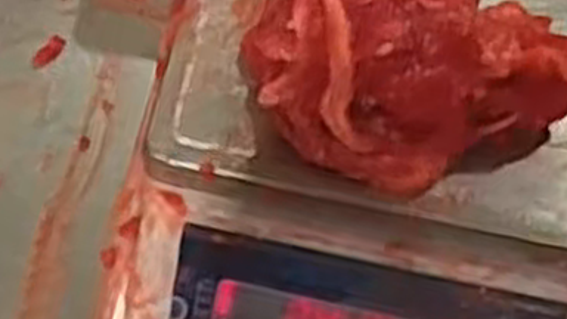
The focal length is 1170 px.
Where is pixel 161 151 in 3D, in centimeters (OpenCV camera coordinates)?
(-5.0, -0.3, 48.2)

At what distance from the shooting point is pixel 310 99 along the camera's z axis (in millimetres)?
462

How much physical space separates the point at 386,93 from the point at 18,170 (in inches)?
10.36

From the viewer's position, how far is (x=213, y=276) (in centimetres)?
51.6

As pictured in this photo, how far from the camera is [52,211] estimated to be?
0.629 meters

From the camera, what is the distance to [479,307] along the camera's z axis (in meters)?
0.508

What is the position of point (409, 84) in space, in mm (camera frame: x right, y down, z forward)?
(48, -29, 453)

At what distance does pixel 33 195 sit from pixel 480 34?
278mm

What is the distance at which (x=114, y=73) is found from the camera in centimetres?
67.9

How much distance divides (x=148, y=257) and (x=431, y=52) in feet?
0.511

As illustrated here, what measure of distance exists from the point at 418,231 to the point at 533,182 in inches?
2.00

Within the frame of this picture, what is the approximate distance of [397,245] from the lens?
49.7 centimetres

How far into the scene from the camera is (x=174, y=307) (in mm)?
520

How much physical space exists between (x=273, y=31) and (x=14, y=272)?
0.700 ft

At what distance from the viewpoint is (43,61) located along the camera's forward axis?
0.679 meters

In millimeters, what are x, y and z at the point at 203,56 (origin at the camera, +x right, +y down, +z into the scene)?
(-35, -44, 503)

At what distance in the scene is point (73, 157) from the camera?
0.648 metres

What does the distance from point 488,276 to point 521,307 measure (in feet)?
0.068
